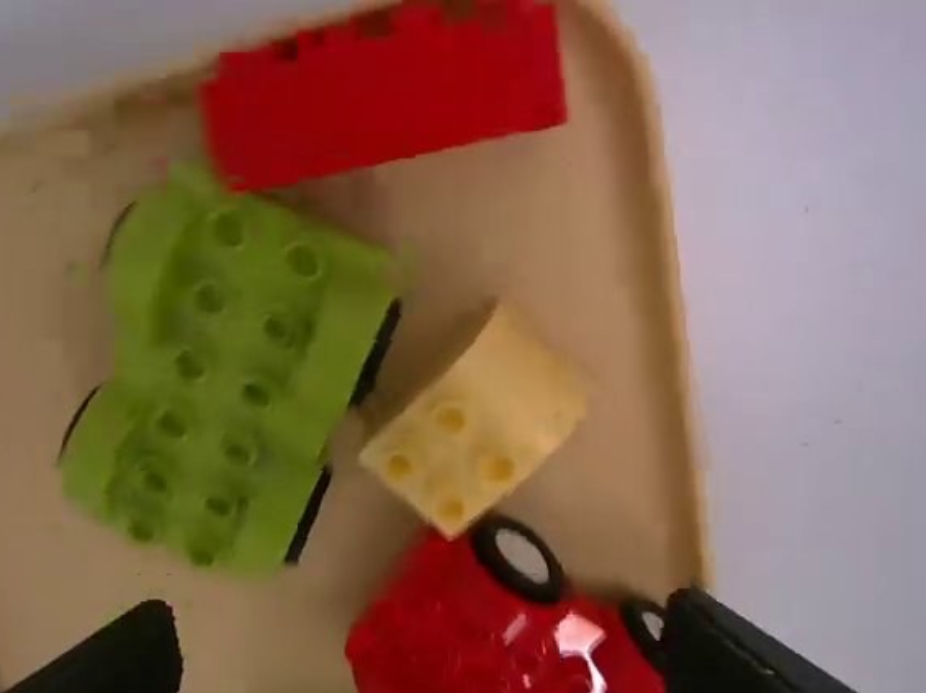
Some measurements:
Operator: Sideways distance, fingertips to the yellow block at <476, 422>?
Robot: 1.3 centimeters to the right.
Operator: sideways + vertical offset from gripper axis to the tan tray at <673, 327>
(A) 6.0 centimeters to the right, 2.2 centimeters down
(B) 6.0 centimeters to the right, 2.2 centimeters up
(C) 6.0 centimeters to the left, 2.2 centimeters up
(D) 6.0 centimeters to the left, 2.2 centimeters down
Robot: (B)
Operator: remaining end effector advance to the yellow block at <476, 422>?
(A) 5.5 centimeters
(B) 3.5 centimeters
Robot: (A)
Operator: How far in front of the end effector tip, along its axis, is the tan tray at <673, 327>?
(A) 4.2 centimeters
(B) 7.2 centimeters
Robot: (B)
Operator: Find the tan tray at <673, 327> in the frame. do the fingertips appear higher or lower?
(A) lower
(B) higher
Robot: (A)
